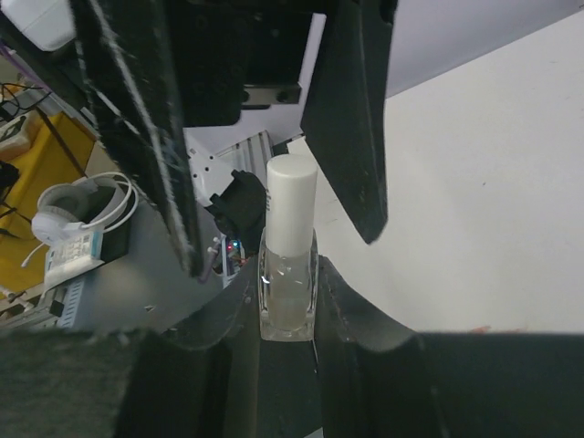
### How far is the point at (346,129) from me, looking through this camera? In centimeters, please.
Its depth is about 13.6 centimetres.

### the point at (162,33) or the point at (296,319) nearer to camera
The point at (162,33), I think.

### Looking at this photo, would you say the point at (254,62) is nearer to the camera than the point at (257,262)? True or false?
false

